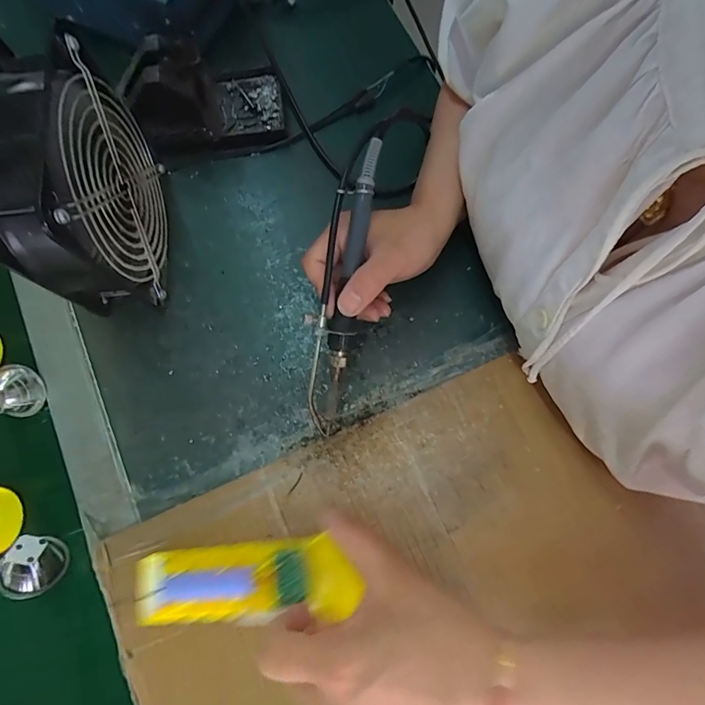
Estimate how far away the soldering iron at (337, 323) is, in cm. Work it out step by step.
Edge pixels: (367, 144), (330, 435)
Actual size parallel to the image plane: about 20.7 cm
Size in the image = sqrt((367 - 330)^2 + (435 - 144)^2) = 293 px
Focal length: about 430 px
Distance = focal length * actual size / size in the image = 430 * 20.7 / 293 = 30.4 cm
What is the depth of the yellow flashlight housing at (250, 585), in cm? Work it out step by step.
Edge pixels: (136, 583), (362, 576)
Actual size parallel to the image plane: about 14.8 cm
Size in the image = sqrt((362 - 136)^2 + (583 - 576)^2) = 226 px
Distance = focal length * actual size / size in the image = 430 * 14.8 / 226 = 28.2 cm
